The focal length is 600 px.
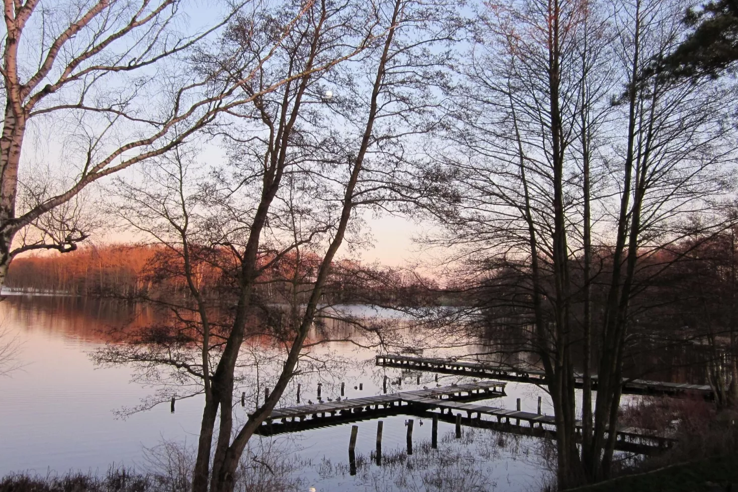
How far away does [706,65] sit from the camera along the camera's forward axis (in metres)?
8.13

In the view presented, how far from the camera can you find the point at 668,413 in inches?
1029

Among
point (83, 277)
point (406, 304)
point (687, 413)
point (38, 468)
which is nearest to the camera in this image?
point (406, 304)

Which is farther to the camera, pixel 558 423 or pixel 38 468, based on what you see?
pixel 38 468

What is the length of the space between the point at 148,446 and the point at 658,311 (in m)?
17.1

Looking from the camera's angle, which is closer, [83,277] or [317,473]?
[83,277]

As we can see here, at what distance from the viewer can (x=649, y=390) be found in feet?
105

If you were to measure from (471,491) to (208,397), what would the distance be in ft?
28.6

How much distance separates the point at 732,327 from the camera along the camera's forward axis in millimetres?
13937

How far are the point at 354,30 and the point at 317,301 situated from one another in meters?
5.37

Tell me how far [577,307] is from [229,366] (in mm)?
8708

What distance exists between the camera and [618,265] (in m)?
11.6

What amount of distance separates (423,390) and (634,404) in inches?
455

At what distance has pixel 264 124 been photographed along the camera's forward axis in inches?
475

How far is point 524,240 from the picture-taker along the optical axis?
1182cm

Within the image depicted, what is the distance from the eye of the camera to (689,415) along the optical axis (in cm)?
2236

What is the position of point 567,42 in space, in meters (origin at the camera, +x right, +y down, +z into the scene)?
(4.08, -4.18, 12.22)

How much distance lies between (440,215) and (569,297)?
115 inches

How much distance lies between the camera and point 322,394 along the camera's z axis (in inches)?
1475

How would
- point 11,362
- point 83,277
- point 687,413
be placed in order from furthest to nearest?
1. point 11,362
2. point 687,413
3. point 83,277

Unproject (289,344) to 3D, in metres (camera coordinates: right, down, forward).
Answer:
(-1.69, 2.10, 12.76)

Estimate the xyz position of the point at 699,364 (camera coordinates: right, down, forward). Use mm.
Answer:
(5990, 2145, 10636)
